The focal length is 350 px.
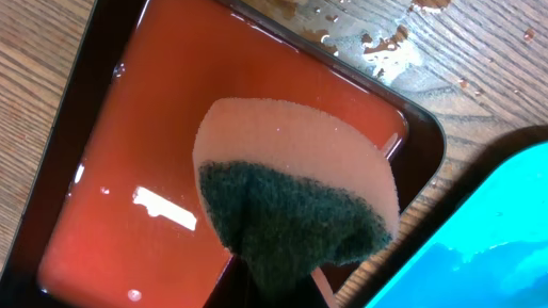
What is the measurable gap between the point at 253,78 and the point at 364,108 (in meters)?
0.068

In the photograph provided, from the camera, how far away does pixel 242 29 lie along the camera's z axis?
0.634 feet

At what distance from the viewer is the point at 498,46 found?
0.638ft

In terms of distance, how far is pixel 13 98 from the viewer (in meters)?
0.219

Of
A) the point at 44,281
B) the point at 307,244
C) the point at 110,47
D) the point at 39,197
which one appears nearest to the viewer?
the point at 307,244

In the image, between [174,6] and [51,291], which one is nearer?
[174,6]

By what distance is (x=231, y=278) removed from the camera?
2.91 inches

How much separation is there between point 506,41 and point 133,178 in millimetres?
242

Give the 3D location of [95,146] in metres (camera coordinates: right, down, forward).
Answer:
(-0.116, -0.005, 0.222)

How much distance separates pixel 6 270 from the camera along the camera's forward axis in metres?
0.217

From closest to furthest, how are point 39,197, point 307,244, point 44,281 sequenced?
point 307,244, point 39,197, point 44,281

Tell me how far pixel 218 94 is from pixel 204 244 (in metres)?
0.109

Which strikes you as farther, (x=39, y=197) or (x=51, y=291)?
(x=51, y=291)

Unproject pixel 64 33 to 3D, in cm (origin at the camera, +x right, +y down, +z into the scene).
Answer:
(-12.7, -7.3, 20.3)

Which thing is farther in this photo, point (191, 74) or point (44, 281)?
point (44, 281)

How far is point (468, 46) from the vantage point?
195 mm

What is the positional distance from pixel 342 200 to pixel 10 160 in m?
0.258

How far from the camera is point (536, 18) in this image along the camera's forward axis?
18.9 centimetres

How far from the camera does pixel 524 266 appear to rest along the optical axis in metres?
0.241

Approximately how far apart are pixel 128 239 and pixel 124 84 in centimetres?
11.2

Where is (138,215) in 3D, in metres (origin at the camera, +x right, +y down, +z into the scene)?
(-0.095, 0.043, 0.241)

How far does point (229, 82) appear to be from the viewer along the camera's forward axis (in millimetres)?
205
